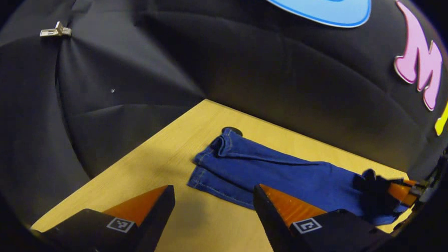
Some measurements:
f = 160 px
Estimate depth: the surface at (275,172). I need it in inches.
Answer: Roughly 12.3 inches.
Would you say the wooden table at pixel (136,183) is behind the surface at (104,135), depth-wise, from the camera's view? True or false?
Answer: False
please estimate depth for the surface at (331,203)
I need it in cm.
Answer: Depth: 25.3 centimeters.
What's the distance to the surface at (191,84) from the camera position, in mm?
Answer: Roughly 495 millimeters.
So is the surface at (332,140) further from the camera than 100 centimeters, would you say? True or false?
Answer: False
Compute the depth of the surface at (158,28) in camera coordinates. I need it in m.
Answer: 0.345 meters, roughly.
